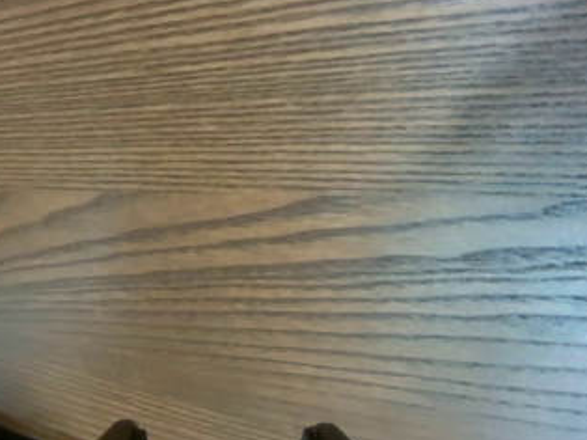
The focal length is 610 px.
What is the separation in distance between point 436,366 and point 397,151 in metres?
0.08

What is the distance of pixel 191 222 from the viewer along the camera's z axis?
0.795ft

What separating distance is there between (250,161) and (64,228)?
12.1 cm

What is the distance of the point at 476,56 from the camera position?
0.17m

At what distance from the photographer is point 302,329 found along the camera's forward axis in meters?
0.24

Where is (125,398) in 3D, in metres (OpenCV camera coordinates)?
(-0.095, 0.101, 0.332)

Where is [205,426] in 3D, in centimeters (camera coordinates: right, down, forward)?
(-4.6, 10.6, 30.7)

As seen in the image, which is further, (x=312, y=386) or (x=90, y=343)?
(x=90, y=343)

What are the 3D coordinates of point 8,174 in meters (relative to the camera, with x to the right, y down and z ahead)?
(-0.140, -0.023, 0.283)

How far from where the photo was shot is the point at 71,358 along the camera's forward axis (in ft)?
1.11

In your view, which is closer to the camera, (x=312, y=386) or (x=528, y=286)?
(x=528, y=286)

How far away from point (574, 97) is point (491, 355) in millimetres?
89

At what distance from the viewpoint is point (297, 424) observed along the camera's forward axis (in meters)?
0.27

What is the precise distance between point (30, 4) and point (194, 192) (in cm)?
9.7

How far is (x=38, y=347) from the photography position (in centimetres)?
35.4

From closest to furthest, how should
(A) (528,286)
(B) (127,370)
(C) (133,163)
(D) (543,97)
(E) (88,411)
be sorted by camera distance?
(D) (543,97)
(A) (528,286)
(C) (133,163)
(B) (127,370)
(E) (88,411)

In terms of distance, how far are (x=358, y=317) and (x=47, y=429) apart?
0.937 ft

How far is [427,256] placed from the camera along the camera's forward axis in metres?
0.20

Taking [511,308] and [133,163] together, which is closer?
[511,308]

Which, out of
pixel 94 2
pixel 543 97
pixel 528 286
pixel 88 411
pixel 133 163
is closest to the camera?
pixel 543 97

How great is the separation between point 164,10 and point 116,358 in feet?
0.63

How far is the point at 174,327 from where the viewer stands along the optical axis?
28.0 cm

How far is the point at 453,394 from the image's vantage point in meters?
0.22
